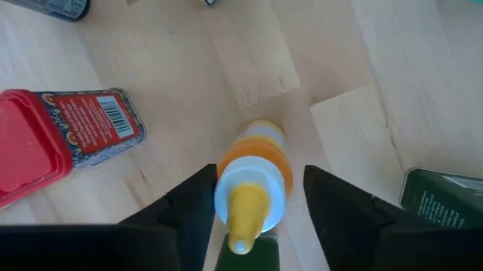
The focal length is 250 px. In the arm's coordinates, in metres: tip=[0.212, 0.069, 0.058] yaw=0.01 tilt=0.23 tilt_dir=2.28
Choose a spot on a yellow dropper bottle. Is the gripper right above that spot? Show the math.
Yellow dropper bottle: at (251, 187)
Where the gripper would land: (264, 175)
Offset right in the picture ≈ -0.003 m
Offset up in the picture ≈ 0.005 m, ignoring height (the point only appears below the landing spot because of the viewpoint)
Picture right, in the arm's axes = (cos(yaw), sin(yaw)) = (cos(0.01), sin(0.01)) = (1.000, 0.010)
Picture up, in the arm's axes = (-sin(yaw), cos(yaw)) = (-0.010, 1.000)
Move = offset right * picture right + offset up * picture up = -0.003 * (1.000, 0.010) + 0.005 * (-0.010, 1.000) = (-0.003, 0.005) m
New position = tip + move = (0.212, 0.069) + (-0.003, 0.005) = (0.209, 0.074) m
Distance to move = sqrt((-0.003)^2 + 0.005^2) = 0.006 m
Lined up (within 0.02 m)? 0.006 < 0.02, so yes
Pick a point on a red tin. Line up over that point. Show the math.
Red tin: at (61, 135)
Where the gripper would land: (264, 175)
Offset right in the picture ≈ -0.099 m
Offset up in the picture ≈ 0.015 m
Picture right, in the arm's axes = (cos(yaw), sin(yaw)) = (cos(0.01), sin(0.01)) = (1.000, 0.010)
Picture up, in the arm's axes = (-sin(yaw), cos(yaw)) = (-0.010, 1.000)
Move = offset right * picture right + offset up * picture up = -0.099 * (1.000, 0.010) + 0.015 * (-0.010, 1.000) = (-0.099, 0.014) m
New position = tip + move = (0.212, 0.069) + (-0.099, 0.014) = (0.113, 0.083) m
Distance to move = sqrt((-0.099)^2 + 0.014^2) = 0.100 m
Already lined up (within 0.02 m)? 0.100 >= 0.02, so no
